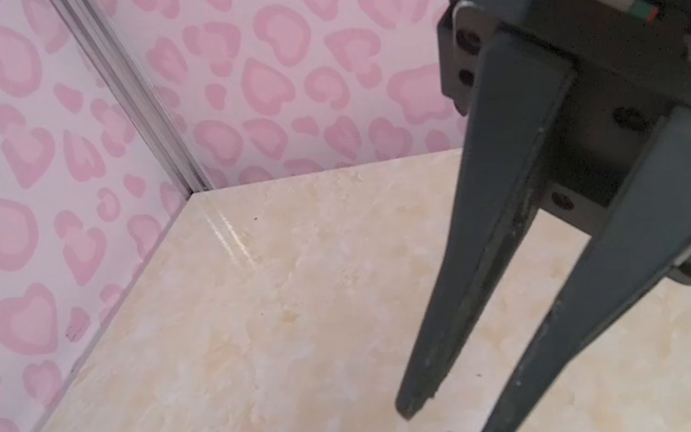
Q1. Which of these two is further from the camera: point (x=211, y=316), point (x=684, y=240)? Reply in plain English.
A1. Farther: point (x=211, y=316)

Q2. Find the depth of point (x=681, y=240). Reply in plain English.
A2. 9.8 cm or so.

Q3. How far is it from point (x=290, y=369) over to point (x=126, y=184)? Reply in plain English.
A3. That's roughly 39.9 cm.

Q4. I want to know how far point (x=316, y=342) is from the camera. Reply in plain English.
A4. 52.3 cm from the camera.

